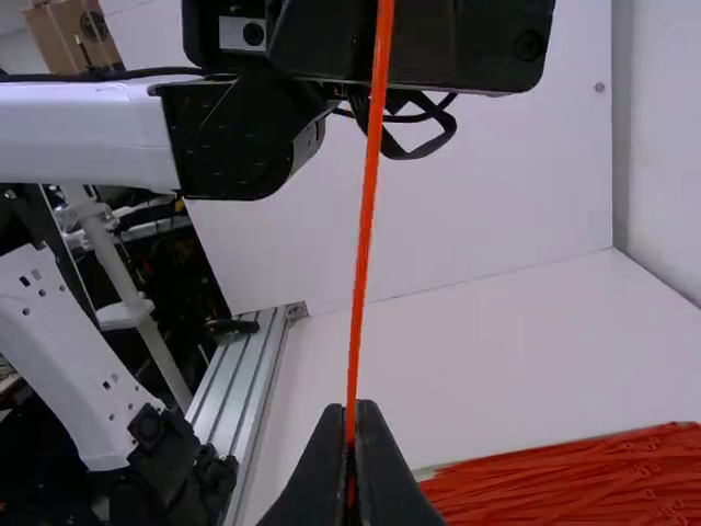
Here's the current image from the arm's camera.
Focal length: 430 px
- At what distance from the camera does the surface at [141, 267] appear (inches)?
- 71.9 inches
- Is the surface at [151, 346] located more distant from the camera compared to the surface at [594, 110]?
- yes
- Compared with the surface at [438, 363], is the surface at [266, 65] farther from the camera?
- no
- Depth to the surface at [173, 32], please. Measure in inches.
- 26.5 inches
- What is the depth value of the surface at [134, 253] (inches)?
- 71.1 inches
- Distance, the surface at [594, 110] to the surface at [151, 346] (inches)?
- 46.4 inches
